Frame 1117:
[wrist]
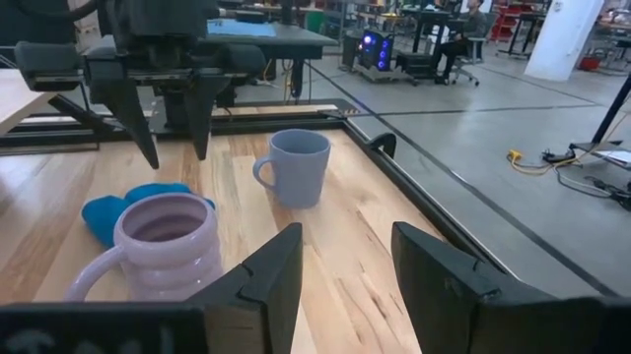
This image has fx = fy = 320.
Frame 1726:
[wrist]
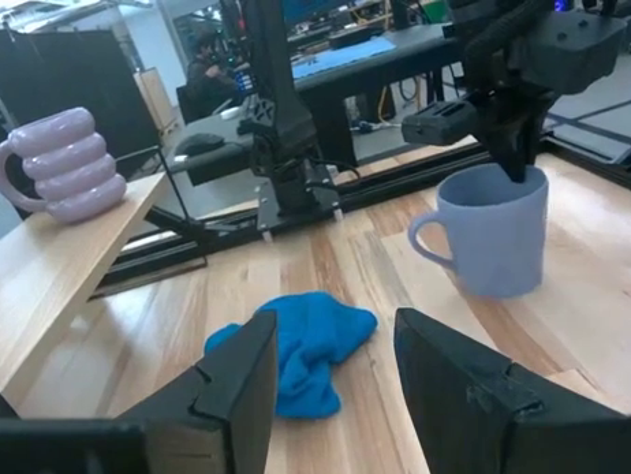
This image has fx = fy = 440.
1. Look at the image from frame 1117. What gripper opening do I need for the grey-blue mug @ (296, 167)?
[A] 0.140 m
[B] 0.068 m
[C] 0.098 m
C
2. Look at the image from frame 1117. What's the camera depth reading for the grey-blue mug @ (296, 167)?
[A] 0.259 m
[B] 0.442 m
B
